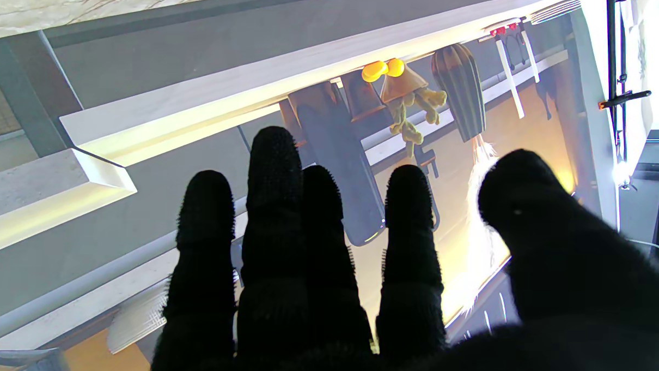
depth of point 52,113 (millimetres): 294
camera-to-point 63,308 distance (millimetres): 293
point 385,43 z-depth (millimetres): 508
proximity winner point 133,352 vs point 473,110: point 133,352
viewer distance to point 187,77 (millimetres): 357
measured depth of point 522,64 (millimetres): 718
